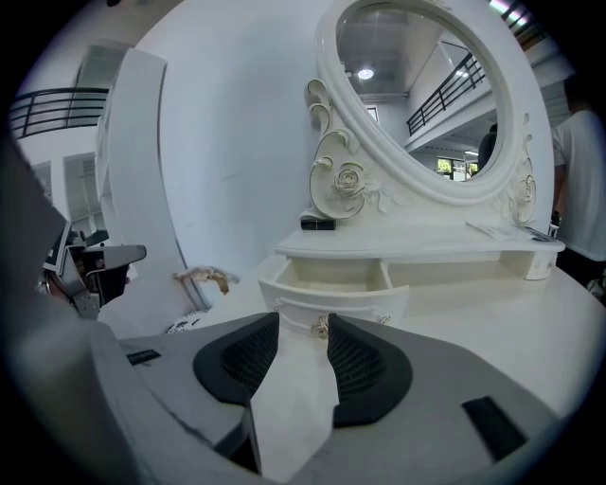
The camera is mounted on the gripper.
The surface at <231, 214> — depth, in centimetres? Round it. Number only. 43
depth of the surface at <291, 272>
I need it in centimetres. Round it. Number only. 23
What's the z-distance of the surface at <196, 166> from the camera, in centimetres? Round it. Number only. 41
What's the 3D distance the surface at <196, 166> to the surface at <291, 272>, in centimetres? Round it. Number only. 52
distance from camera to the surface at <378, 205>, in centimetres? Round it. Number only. 27
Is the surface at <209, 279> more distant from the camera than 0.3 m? Yes
